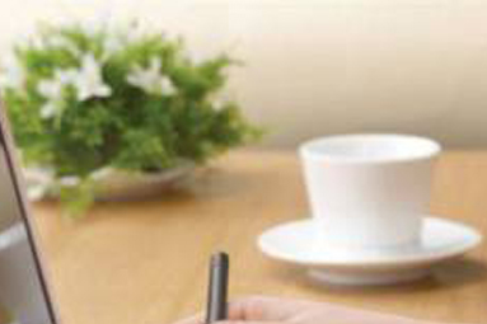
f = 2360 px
**Question:** Would the white coffee cup located at 369,188 go between two walls 0.13 feet apart?
A: Yes
B: No
**Answer:** B

**Question:** What's the camera depth reading for the white saucer located at 369,259?
A: 5 feet
B: 9 feet
**Answer:** A

